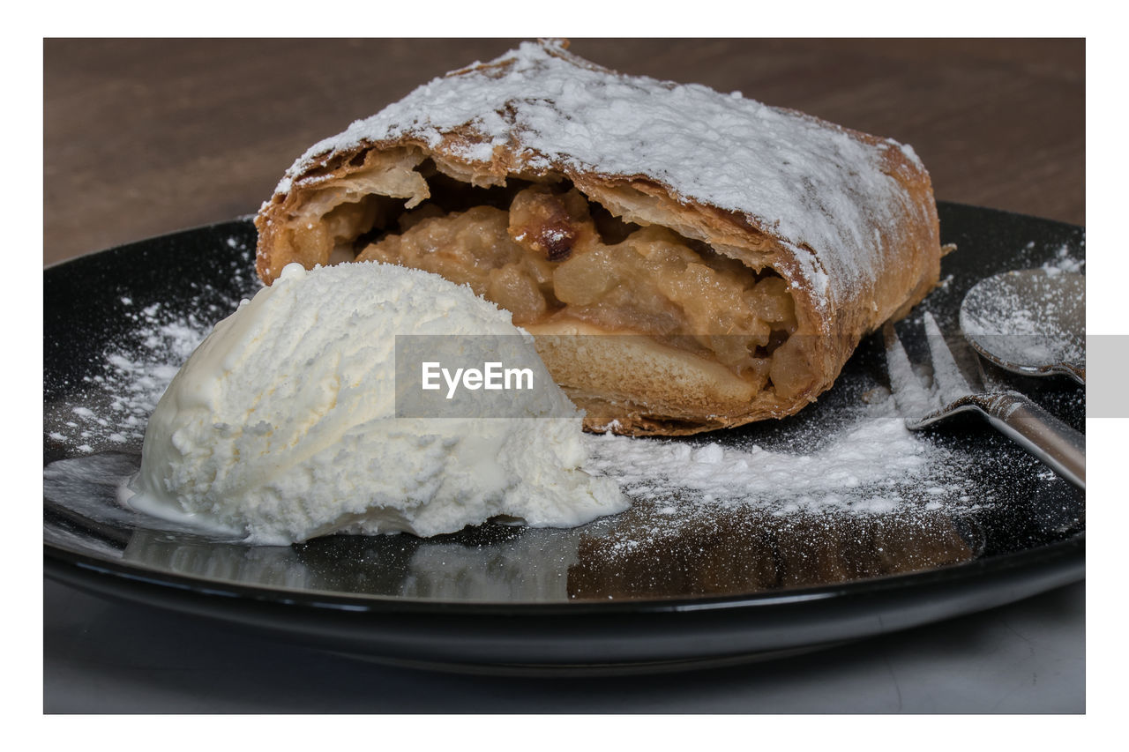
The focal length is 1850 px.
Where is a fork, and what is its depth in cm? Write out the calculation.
Location: (980, 400)
Opposite edges: (887, 350), (1084, 461)
Apparent span = √((1084 − 887)² + (461 − 350)²) = 226 px
Real span ≈ 4.2 cm
Distance from the camera = focal length × real span ÷ apparent span = 1850 × 4.2 ÷ 226 = 34.4 cm
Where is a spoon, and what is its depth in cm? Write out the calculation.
Location: (1030, 322)
Opposite edges: (960, 304), (1085, 337)
Apparent span = √((1085 − 960)² + (337 − 304)²) = 129 px
Real span ≈ 2.7 cm
Distance from the camera = focal length × real span ÷ apparent span = 1850 × 2.7 ÷ 129 = 38.7 cm
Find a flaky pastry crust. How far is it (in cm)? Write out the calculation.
Location: (786, 235)
Opposite edges: (306, 156), (938, 274)
Apparent span = √((938 − 306)² + (274 − 156)²) = 643 px
Real span ≈ 12.6 cm
Distance from the camera = focal length × real span ÷ apparent span = 1850 × 12.6 ÷ 643 = 36.3 cm
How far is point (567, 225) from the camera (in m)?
0.358
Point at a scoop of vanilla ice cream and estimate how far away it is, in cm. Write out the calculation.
Location: (340, 422)
Opposite edges: (157, 405), (580, 443)
Apparent span = √((580 − 157)² + (443 − 405)²) = 425 px
Real span ≈ 7.3 cm
Distance from the camera = focal length × real span ÷ apparent span = 1850 × 7.3 ÷ 425 = 31.8 cm
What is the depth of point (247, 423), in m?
0.313
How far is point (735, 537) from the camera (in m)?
0.311
